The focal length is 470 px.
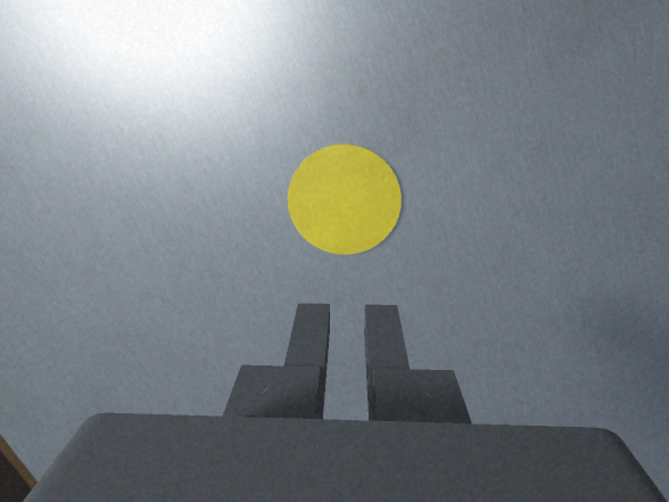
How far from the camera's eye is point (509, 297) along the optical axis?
0.41m

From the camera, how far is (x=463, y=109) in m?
0.35

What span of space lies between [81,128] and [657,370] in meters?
0.54

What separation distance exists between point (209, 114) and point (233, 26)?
0.217 ft

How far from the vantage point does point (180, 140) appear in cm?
36.9

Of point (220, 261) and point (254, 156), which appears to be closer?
point (254, 156)

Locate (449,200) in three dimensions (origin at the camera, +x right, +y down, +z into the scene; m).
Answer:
(0.093, -0.040, 0.376)

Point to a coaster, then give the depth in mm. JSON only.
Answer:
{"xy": [344, 199], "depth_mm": 377}

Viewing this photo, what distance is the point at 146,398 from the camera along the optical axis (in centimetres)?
47.4

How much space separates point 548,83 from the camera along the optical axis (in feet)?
1.11

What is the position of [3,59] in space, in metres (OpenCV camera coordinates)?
(-0.254, -0.147, 0.353)

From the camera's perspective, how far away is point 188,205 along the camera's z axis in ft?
1.28

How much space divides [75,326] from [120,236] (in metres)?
0.11

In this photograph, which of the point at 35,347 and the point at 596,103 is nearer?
the point at 596,103

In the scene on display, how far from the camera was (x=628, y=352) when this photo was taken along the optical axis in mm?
421

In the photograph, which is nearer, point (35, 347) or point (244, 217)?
point (244, 217)

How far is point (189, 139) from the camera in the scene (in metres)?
0.37

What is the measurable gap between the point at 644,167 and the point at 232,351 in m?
0.38
